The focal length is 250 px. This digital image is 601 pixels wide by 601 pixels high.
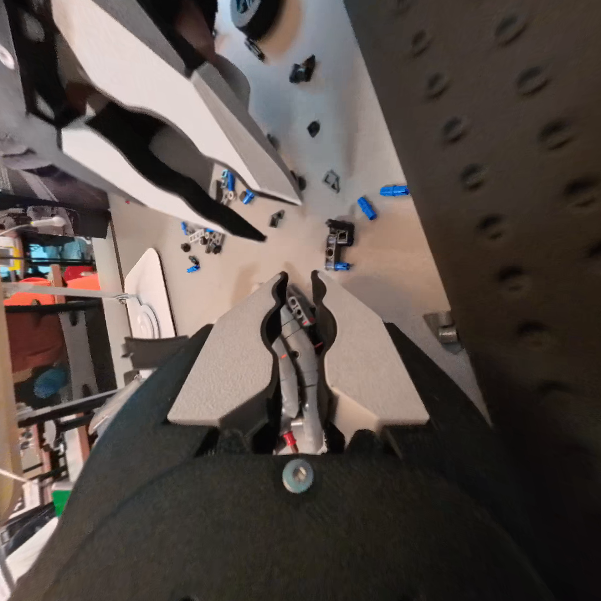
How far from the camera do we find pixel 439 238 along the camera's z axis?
11.5cm

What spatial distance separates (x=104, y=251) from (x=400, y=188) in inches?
24.68

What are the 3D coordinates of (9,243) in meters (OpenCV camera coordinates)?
(-3.319, -0.645, 2.879)

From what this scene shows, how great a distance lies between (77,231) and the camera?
18.68 inches

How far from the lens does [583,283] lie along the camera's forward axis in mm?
84

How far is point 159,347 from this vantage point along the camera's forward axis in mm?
194

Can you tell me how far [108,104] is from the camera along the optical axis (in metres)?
0.118

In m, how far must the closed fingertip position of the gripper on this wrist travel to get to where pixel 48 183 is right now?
0.535

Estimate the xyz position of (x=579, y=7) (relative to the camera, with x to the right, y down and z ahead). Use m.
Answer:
(0.088, -0.092, 0.079)

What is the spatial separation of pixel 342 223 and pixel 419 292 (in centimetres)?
6.0

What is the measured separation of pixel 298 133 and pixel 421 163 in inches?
4.04

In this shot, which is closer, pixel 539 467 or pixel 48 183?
pixel 539 467

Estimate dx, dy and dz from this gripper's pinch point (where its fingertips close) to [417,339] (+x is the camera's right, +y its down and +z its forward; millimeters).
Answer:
(64, 37, -12)

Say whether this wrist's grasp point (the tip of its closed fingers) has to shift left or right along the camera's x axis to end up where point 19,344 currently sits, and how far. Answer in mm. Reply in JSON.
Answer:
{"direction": "left", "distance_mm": 1090}

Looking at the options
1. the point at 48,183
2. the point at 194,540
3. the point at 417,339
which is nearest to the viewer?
the point at 194,540

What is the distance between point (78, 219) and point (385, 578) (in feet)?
2.057

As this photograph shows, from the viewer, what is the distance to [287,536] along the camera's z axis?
0.137ft

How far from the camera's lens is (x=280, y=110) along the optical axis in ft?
0.620

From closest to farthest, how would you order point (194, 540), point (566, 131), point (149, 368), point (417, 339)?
point (194, 540)
point (566, 131)
point (417, 339)
point (149, 368)

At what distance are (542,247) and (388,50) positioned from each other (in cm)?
11.3

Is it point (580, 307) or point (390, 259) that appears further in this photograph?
point (390, 259)

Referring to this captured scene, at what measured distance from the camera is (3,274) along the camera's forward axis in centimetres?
326.1

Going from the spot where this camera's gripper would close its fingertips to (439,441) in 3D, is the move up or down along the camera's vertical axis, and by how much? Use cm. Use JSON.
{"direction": "down", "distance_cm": 4.8}

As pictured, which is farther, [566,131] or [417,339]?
[417,339]

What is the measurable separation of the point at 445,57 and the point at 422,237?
7.3cm

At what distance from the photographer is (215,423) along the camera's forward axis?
62 millimetres

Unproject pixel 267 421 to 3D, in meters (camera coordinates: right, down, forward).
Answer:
(-0.010, 0.036, 0.075)
